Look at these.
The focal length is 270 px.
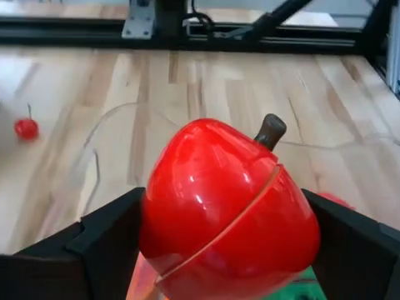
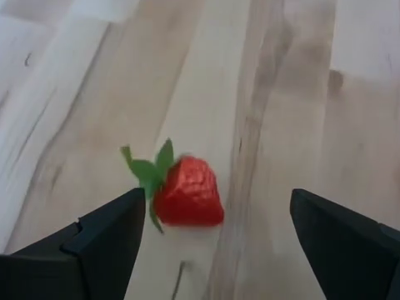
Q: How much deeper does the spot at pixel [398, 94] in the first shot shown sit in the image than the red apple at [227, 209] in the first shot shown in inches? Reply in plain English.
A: The spot at pixel [398, 94] in the first shot shown is more remote from the camera than the red apple at [227, 209] in the first shot shown by 14.6 inches.
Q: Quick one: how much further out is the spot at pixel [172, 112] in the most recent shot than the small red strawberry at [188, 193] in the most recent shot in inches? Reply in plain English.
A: The difference in camera distance, the spot at pixel [172, 112] in the most recent shot minus the small red strawberry at [188, 193] in the most recent shot, is 1.7 inches.
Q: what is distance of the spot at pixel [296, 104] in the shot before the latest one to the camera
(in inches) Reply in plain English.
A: The estimated depth of the spot at pixel [296, 104] in the shot before the latest one from the camera is 16.0 inches.
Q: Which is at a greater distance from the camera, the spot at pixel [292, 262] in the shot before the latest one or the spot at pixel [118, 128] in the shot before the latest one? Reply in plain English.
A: Of the two, the spot at pixel [292, 262] in the shot before the latest one and the spot at pixel [118, 128] in the shot before the latest one, the farther is the spot at pixel [118, 128] in the shot before the latest one.
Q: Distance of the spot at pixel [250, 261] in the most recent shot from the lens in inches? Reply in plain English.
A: Measured from the camera, the spot at pixel [250, 261] in the most recent shot is 5.0 inches away.
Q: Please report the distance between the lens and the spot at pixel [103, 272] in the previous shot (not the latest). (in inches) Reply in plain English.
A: The depth of the spot at pixel [103, 272] in the previous shot (not the latest) is 2.7 inches.
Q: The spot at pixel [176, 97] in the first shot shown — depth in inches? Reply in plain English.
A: The spot at pixel [176, 97] in the first shot shown sits 15.7 inches from the camera.
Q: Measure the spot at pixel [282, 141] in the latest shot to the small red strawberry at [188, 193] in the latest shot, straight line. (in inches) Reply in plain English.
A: Going straight from the spot at pixel [282, 141] in the latest shot to the small red strawberry at [188, 193] in the latest shot covers 2.7 inches.
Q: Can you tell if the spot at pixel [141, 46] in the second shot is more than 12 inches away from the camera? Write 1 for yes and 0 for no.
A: 0
